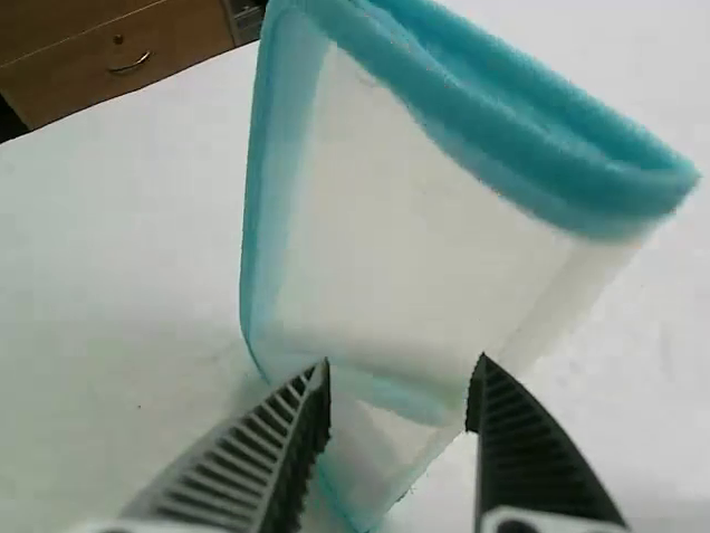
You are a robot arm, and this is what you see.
Q: the surface at (264, 420) or the surface at (170, 335) nearer to camera
A) the surface at (264, 420)
B) the surface at (170, 335)
A: A) the surface at (264, 420)
Q: For this photo, is the surface at (6, 492) or the surface at (289, 412) closer to the camera?
A) the surface at (289, 412)
B) the surface at (6, 492)
A: A) the surface at (289, 412)
Q: Along the viewing direction, how far away is the surface at (39, 151)?
A) 23cm
B) 41cm
A: B) 41cm
Q: Guess how far the surface at (122, 181) is from the lens.
A) 77cm
B) 303cm
C) 39cm
D) 153cm
A: C) 39cm
Q: Estimate the distance from the camera to the surface at (150, 174).
A) 62cm
B) 39cm
A: B) 39cm
Q: Kindly provide the distance between the surface at (264, 420) and the surface at (6, 492).
A) 25cm
B) 55cm
C) 37cm
A: A) 25cm
Q: What distance separates the surface at (39, 151) from the surface at (170, 335)?
A) 44cm
B) 11cm
C) 22cm
A: C) 22cm
